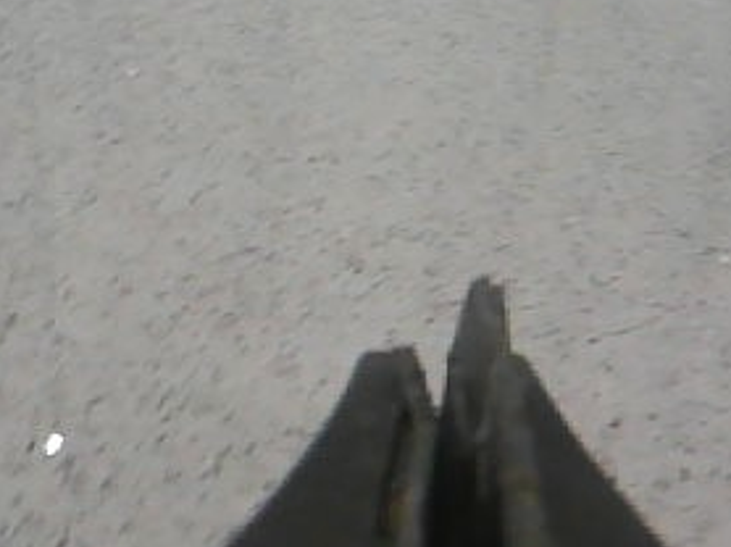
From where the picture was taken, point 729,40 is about 52.6 centimetres away.
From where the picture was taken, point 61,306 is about 32.1 centimetres away.
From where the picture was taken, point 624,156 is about 41.9 centimetres away.
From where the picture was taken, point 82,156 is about 39.1 centimetres away.
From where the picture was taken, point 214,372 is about 30.2 centimetres away.
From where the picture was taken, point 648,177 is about 40.7 centimetres away.
